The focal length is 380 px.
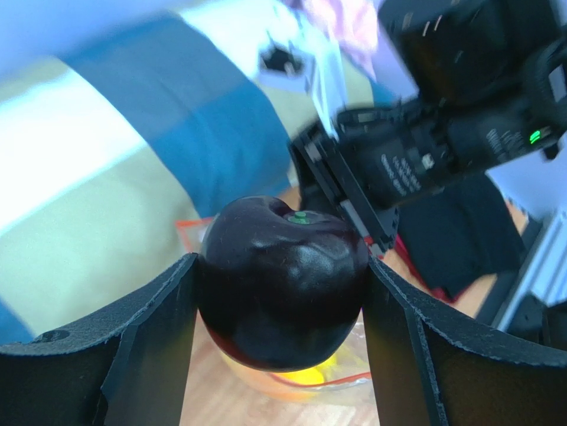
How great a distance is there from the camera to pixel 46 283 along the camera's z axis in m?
0.361

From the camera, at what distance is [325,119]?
243 mm

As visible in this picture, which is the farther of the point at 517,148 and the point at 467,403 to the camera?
the point at 517,148

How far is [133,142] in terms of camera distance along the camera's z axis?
41.9 centimetres

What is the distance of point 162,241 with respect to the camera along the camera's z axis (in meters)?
0.416

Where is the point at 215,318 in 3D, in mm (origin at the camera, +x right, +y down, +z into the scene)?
(-23, 36, 129)

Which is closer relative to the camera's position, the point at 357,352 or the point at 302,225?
the point at 302,225

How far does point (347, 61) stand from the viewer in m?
0.591

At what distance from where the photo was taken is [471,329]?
0.081 metres

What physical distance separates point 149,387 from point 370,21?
2.420 ft

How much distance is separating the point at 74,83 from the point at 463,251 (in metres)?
0.584

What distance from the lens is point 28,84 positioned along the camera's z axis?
0.442 m

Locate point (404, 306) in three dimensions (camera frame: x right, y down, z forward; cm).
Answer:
(3.0, 2.3, 9.5)

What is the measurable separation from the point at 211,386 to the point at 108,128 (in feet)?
1.068

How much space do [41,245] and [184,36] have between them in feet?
1.021

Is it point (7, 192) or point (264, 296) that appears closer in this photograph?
point (264, 296)

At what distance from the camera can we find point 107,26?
53.7 cm
